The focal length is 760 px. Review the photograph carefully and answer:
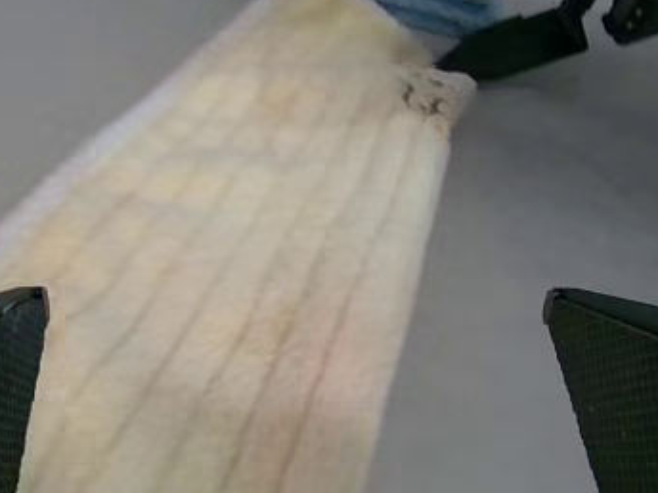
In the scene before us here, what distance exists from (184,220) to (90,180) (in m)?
0.037

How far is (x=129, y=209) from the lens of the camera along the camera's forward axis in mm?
222

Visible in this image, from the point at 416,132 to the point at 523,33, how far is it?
12.1 centimetres

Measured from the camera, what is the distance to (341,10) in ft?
1.257

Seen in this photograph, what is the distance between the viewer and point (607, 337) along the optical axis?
0.094 m

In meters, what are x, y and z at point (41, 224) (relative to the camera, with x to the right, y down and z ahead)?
(-0.084, -0.006, 0.212)

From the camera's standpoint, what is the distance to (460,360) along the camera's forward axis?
220mm

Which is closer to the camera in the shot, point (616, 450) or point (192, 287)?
point (616, 450)

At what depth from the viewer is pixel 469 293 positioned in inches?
9.68

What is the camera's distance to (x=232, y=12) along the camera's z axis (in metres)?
0.390

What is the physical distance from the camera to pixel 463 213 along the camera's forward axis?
28.4 centimetres

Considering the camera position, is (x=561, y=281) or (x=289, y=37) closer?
(x=561, y=281)

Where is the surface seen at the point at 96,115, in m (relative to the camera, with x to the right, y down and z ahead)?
(-0.086, -0.049, 0.273)

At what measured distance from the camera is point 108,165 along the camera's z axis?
243mm

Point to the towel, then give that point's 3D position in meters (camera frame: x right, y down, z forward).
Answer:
(238, 365), at (-0.022, 0.029, 0.182)

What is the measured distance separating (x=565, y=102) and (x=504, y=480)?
0.251 m

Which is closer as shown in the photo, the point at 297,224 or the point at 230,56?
the point at 297,224

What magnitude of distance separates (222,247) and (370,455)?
0.237ft
